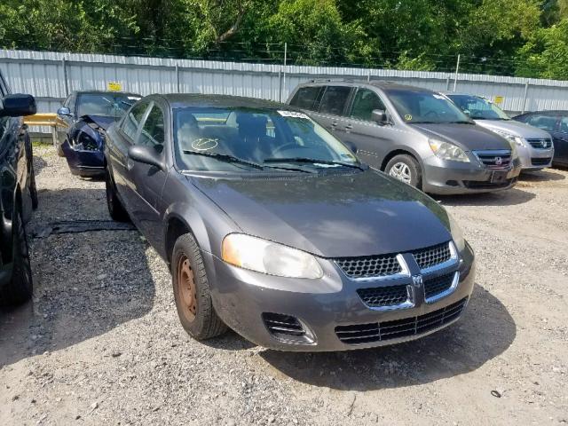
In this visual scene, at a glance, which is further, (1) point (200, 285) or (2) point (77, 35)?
(2) point (77, 35)

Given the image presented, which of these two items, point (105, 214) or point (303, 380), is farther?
point (105, 214)

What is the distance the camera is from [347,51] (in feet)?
72.2

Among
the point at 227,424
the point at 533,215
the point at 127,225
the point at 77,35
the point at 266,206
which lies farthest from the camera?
the point at 77,35

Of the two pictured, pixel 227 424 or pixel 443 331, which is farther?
pixel 443 331

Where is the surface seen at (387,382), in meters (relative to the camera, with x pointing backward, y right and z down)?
(-2.95, 0.62, 1.02)

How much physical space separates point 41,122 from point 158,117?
9.08m

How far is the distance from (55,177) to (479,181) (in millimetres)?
6861

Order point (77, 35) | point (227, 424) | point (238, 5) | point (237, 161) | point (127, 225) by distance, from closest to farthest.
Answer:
point (227, 424)
point (237, 161)
point (127, 225)
point (77, 35)
point (238, 5)

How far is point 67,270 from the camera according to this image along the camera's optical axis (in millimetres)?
4387

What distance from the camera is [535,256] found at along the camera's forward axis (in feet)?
17.4

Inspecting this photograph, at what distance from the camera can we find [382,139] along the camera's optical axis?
7.71 meters

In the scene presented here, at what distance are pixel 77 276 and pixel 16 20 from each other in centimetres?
1640

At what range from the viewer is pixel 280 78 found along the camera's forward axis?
47.8ft

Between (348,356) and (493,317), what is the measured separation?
1.39 metres

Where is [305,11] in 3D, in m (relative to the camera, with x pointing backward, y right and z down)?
(-22.33, 0.99, -9.18)

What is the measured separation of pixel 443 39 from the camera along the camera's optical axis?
27.6m

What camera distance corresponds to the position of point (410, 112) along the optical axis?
7852 mm

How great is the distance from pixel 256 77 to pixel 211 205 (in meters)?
12.0

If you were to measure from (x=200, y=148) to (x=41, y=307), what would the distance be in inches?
66.6

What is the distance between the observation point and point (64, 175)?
8516 millimetres

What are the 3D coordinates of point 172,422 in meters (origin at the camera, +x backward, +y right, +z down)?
(-2.55, -0.58, 1.09)

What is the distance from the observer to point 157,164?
147 inches
